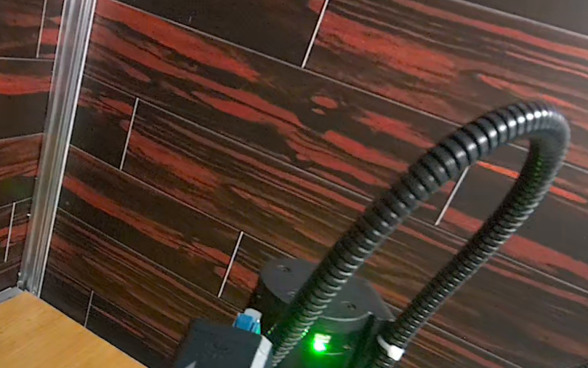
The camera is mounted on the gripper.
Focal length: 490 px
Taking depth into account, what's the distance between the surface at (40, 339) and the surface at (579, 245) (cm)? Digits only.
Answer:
72.6
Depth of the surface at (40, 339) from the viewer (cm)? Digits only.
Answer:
69.1
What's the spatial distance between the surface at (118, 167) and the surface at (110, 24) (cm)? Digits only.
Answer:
20.2
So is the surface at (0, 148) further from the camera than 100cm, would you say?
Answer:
No.
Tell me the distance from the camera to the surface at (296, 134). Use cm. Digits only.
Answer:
69.9
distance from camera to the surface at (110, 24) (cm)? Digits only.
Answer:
74.4
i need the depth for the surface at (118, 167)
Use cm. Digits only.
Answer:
77.0
